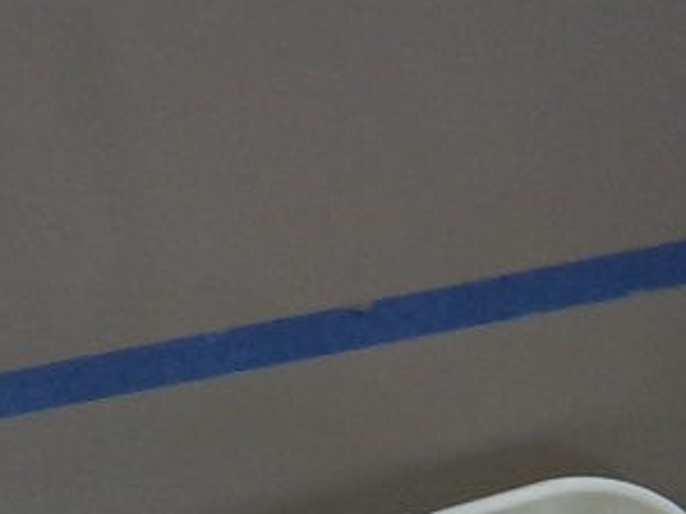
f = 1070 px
The 3D distance between pixel 657,346 and pixel 604,121 comes to 5.1 centimetres.
From where the picture was taken, pixel 88,508 is about 24.0 centimetres away.
Going straight from pixel 459,107 to pixel 150,496 covers 11.0 centimetres.
Pixel 604,121 appears at a camera distance of 23.6 centimetres.
Pixel 459,107 sits 23.7 centimetres from the camera.
